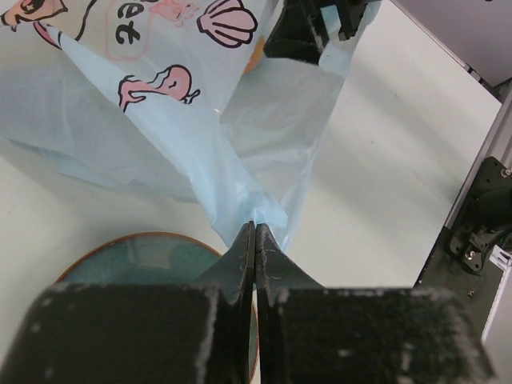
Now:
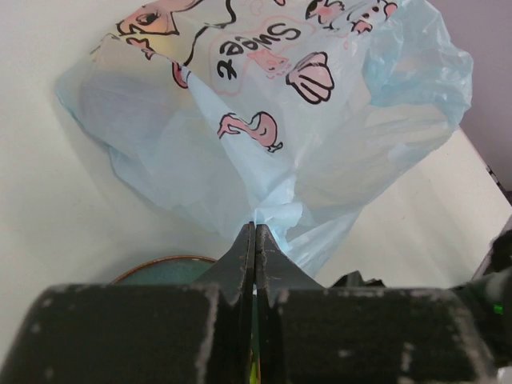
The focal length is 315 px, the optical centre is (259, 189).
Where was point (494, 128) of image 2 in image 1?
[466, 19]
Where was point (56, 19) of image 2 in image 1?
out of view
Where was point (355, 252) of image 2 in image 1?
[324, 189]
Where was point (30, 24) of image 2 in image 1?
out of view
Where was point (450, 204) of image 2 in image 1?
[425, 115]
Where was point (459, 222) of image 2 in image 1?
[439, 132]
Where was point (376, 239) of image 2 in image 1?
[346, 171]
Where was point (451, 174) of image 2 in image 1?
[422, 82]
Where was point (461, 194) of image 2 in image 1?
[437, 102]
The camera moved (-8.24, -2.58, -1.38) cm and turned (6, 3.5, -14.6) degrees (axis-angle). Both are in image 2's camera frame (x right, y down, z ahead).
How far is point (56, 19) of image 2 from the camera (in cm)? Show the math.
Match in image 1: out of view, so can't triangulate
Depth by eye ≈ 36.8 cm
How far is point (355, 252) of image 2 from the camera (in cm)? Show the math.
Match in image 1: (324, 189)
Lens distortion: small
Without the rotation = (324, 189) rotated by (-6, -3.5, 14.6) degrees = (299, 236)
Shift in x = 299 - 355 = -56 px
Pixels from centre = 299 - 259 = 40 px
Depth = (focal length · move right - pixels from centre · move ahead) / shift = (315 · (-8.24) - 40 · (-1.38)) / (-56) = (-2595.6 - (-55.2)) / (-56) = -2540.4 / (-56) = 45.4 cm
